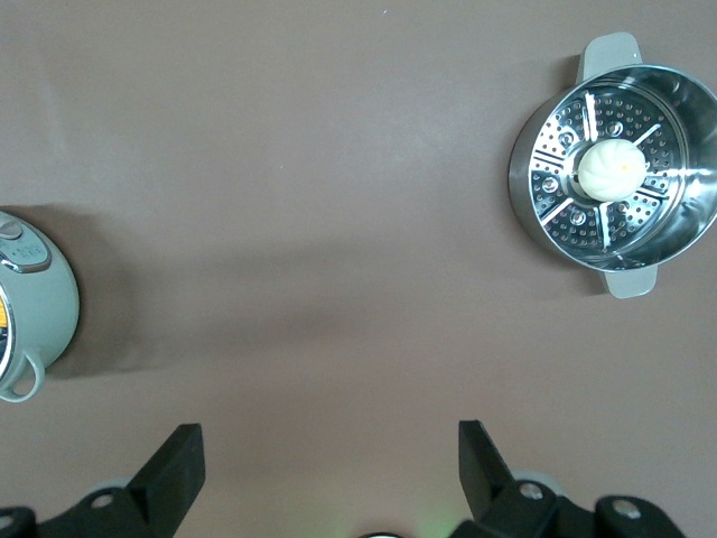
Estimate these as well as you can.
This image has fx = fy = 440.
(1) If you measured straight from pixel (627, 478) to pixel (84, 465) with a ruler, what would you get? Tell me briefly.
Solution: That's roughly 85.4 centimeters.
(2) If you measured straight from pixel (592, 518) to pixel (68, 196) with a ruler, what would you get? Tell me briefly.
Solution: That's roughly 69.9 centimeters.
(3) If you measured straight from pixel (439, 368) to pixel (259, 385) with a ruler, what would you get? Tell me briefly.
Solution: That's roughly 27.0 centimeters.
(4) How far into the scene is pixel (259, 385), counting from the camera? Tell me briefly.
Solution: Around 64.9 centimeters.
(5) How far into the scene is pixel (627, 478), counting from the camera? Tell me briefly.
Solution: Pixel (627, 478) sits about 66.6 centimeters away.
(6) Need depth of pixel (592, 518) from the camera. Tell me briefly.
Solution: Depth: 9.9 centimeters.
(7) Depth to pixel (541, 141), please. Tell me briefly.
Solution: It's roughly 57.4 centimeters from the lens.
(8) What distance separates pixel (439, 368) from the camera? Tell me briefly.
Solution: Roughly 63.7 centimeters.
